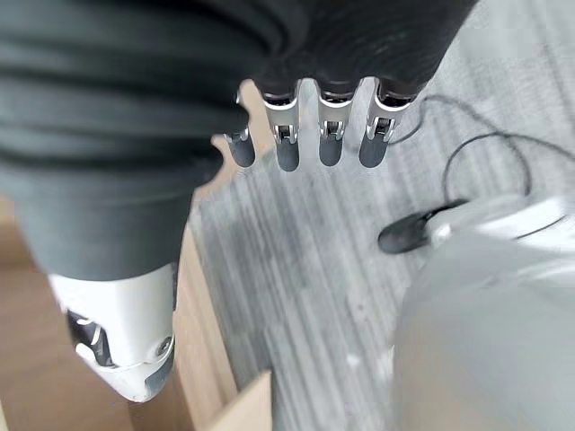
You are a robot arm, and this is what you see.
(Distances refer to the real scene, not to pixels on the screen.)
dist the spot at [458, 69] to the spot at [414, 92] ... 54.2 centimeters
camera range to the spot at [451, 404] ... 14.2 centimeters
camera proximity the spot at [426, 207] vs the spot at [414, 92] ... The spot at [414, 92]
depth reading for the spot at [356, 352] ... 63.3 centimeters
Euclidean distance the spot at [451, 404] to the spot at [356, 352] ... 53.4 centimeters
deeper of the spot at [271, 249] and the spot at [458, 69] ... The spot at [271, 249]
viewer distance to the spot at [184, 365] ... 77.7 centimeters
